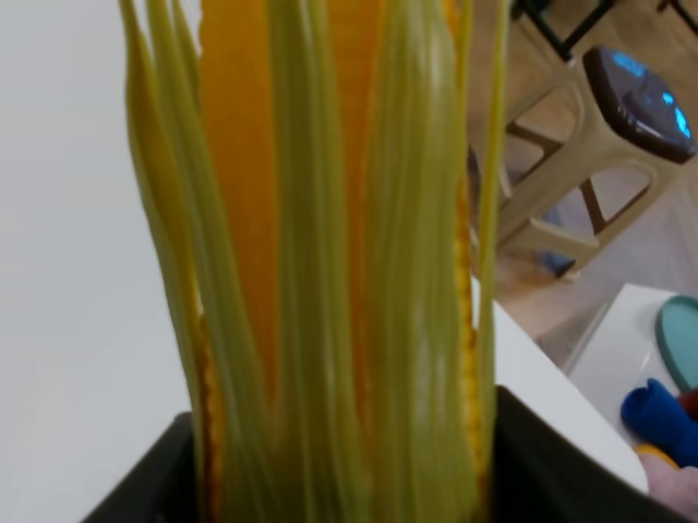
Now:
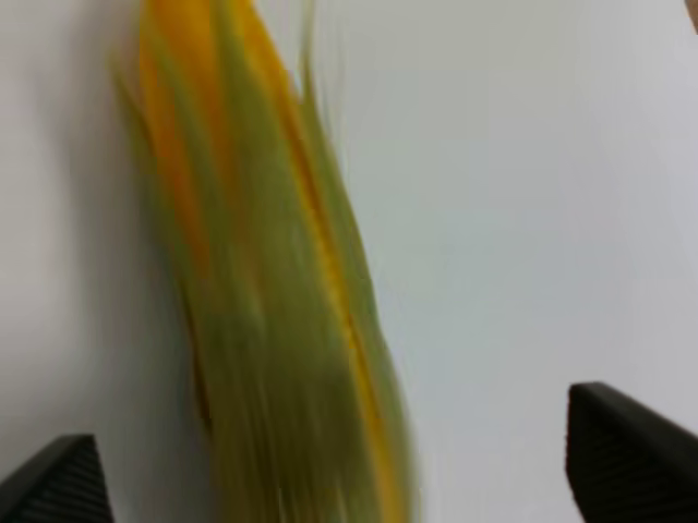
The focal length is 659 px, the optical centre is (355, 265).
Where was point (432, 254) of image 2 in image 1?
[150, 347]
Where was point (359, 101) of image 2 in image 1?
[73, 270]
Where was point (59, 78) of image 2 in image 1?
out of view
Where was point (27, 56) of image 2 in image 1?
out of view
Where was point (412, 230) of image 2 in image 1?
[131, 336]
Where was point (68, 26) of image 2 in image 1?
out of view
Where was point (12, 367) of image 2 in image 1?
out of view
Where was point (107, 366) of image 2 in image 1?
out of view
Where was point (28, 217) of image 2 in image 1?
out of view
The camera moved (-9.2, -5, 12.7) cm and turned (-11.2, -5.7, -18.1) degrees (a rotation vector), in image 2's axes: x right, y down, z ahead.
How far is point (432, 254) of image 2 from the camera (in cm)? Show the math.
Match in image 1: (150, 347)
Lens distortion: small
Corrected for the turn = (150, 347) rotated by (11.2, 5.7, 18.1) degrees = (224, 163)
Disparity in x = 224 − 432 = -208 px
Pixels from centre = 224 − 355 = -131 px
Depth = (focal length × move right − pixels from centre × move ahead) / disparity = (659 × (-9.2) − (-131) × 12.7) / (-208) = (-6062.8 − (-1663.7)) / (-208) = -4399.1 / (-208) = 21.1 cm
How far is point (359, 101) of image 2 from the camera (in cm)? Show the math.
Match in image 1: (73, 270)
Lens distortion: small
Corrected for the turn = (73, 270) rotated by (11.2, 5.7, 18.1) degrees = (172, 66)
Disparity in x = 172 − 359 = -187 px
Pixels from centre = 172 − 355 = -183 px
Depth = (focal length × move right − pixels from centre × move ahead) / disparity = (659 × (-9.2) − (-183) × 12.7) / (-187) = (-6062.8 − (-2324.1)) / (-187) = -3738.7 / (-187) = 20.0 cm
